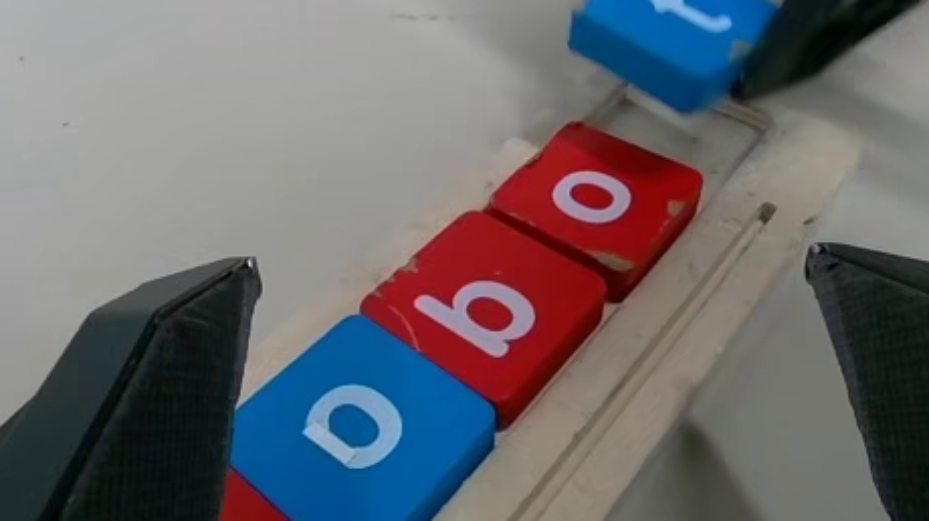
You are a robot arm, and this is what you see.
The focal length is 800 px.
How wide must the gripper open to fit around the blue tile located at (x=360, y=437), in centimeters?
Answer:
3.0 cm
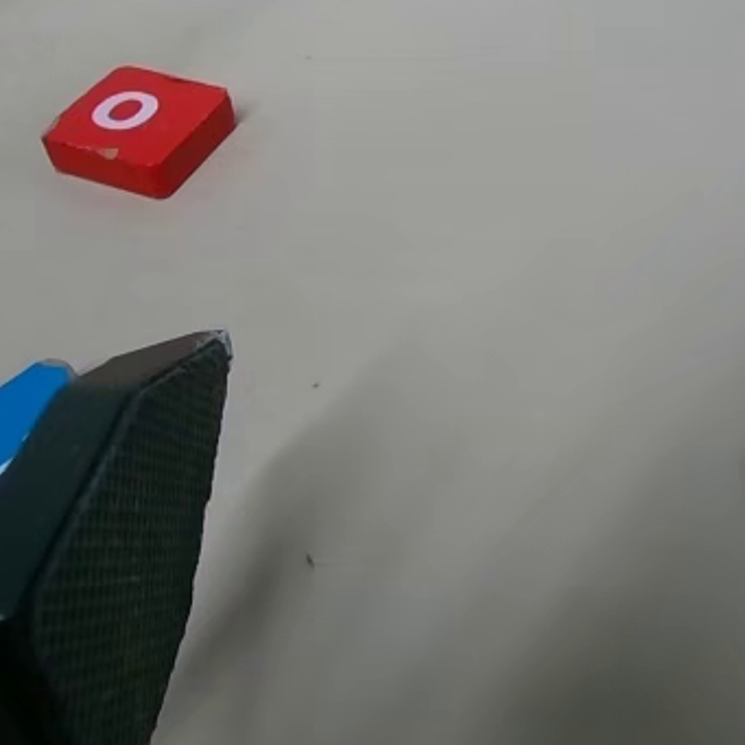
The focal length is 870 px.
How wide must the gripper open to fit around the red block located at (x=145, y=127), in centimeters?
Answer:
3.3 cm
